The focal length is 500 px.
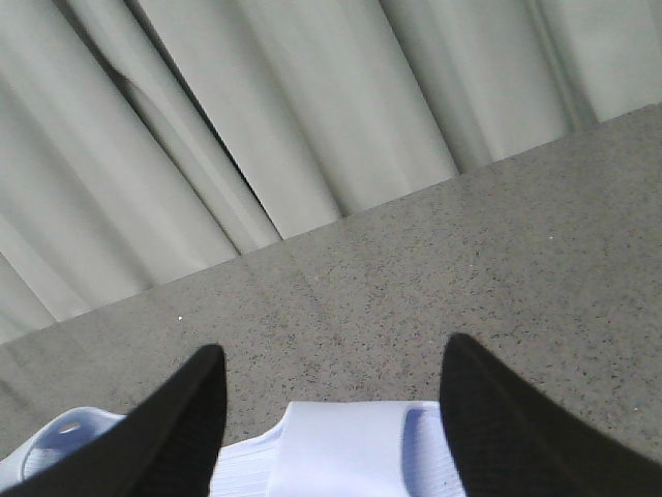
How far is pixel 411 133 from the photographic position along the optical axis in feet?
2.09

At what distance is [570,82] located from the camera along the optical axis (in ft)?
1.99

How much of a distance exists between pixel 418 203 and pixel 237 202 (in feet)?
0.84

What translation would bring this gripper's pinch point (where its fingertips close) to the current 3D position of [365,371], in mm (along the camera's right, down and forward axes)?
(25, 79, 305)

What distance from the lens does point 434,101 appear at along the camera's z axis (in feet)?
2.07

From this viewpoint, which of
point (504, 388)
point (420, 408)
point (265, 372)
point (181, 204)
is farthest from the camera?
point (181, 204)

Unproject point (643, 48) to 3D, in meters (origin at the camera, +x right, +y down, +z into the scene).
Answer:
(0.342, -0.210, 0.564)

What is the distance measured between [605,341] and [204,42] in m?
0.53

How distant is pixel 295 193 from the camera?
2.291ft

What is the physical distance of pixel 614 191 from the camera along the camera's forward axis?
47.6cm

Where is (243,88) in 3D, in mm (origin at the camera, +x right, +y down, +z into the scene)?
(-114, -187, 636)

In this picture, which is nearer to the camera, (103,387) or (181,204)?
(103,387)

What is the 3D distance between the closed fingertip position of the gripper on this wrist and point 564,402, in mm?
254

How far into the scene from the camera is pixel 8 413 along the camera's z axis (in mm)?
668

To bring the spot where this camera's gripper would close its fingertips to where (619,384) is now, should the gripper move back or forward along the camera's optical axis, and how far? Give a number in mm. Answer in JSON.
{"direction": "forward", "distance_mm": 193}

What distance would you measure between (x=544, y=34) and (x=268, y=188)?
1.273 ft

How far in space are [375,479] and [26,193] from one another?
0.69 meters

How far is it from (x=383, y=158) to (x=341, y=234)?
0.12 m

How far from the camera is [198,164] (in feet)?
2.31

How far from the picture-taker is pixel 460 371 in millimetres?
100

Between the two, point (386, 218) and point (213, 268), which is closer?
point (386, 218)

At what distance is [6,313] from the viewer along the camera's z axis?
88.8 cm

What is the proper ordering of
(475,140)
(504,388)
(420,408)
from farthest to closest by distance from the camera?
(475,140) > (420,408) > (504,388)

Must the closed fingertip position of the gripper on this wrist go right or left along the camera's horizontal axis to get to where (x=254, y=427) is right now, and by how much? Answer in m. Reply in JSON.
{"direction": "left", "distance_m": 0.068}

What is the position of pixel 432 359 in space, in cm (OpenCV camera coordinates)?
(7.7, 9.6, 39.8)

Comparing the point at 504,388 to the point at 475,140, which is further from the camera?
the point at 475,140

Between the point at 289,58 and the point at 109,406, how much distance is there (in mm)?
463
